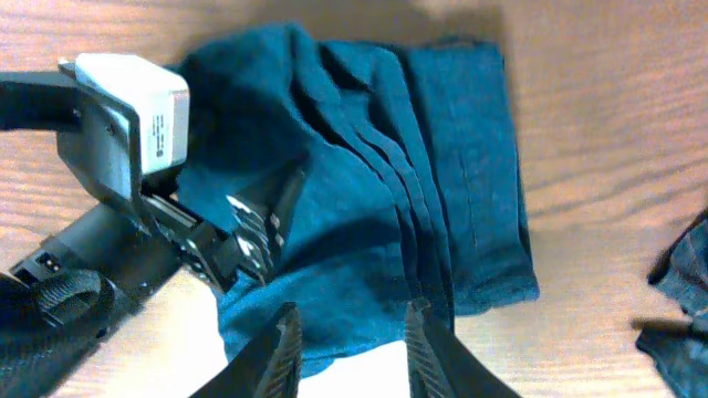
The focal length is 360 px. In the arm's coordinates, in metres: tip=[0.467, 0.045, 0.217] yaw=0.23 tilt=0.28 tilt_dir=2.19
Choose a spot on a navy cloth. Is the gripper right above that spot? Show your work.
Navy cloth: at (409, 232)
Going straight down, the gripper lands at: (377, 199)
Gap right in the picture: about 0.026 m
Gap up in the picture: about -0.026 m
Picture right, in the arm's axes = (cos(yaw), sin(yaw)) = (cos(0.23), sin(0.23)) = (0.974, 0.228)
Picture up, in the arm's axes = (-sin(yaw), cos(yaw)) = (-0.228, 0.974)
Move = gap right * picture right + gap up * picture up = 0.026 * (0.974, 0.228) + (-0.026) * (-0.228, 0.974) = (0.031, -0.019) m
Target = tip + move = (0.467, 0.045) + (0.031, -0.019) = (0.498, 0.026) m
Distance to move = sqrt(0.031^2 + (-0.019)^2) = 0.036 m
Lined up (within 0.02 m)? 0.036 >= 0.02, so no
